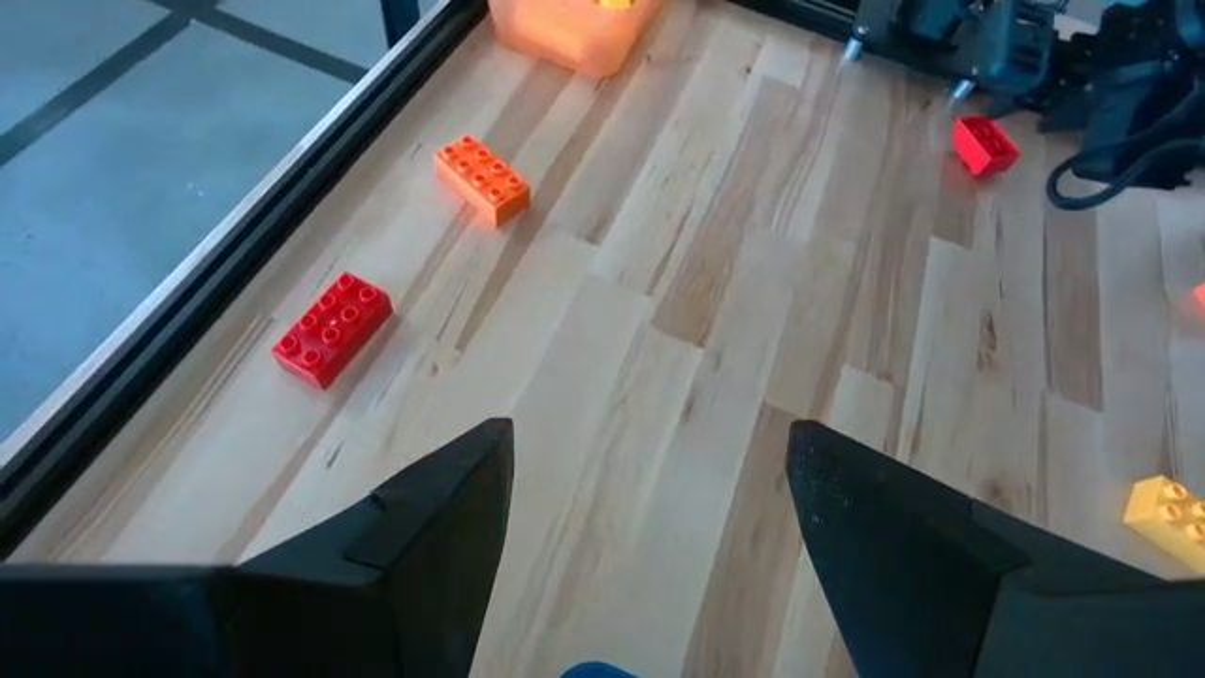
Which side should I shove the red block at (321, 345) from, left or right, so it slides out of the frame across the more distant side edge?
left
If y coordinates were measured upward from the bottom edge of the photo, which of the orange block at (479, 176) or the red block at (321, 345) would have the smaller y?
the red block
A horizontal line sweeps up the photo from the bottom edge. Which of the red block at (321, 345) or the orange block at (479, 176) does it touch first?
the red block
